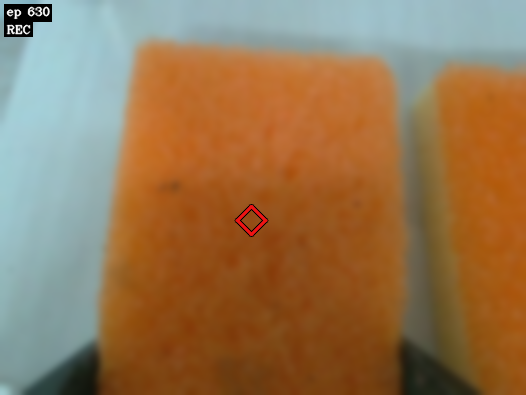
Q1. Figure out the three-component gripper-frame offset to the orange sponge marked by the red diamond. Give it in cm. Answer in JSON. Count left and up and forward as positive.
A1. {"left_cm": 0.0, "up_cm": 3.2, "forward_cm": 0.8}

